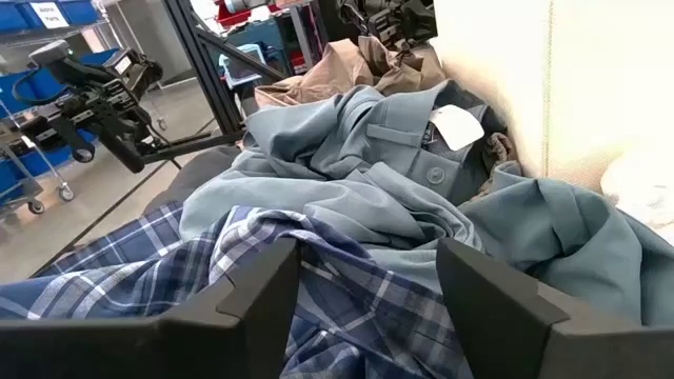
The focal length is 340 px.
Prompt: So how far away from us is the spot at pixel (468, 24) in this picture? I need it in cm. Roughly is fine.
Response: ~32 cm.

Prompt: Next: depth of the spot at pixel (404, 100) minus depth of the spot at pixel (559, 241). I need it in cm. Roughly is fine.
Response: ~12 cm.

Prompt: What is the depth value of the spot at pixel (568, 241)? I need it in cm. Roughly is fine.
Response: ~17 cm.

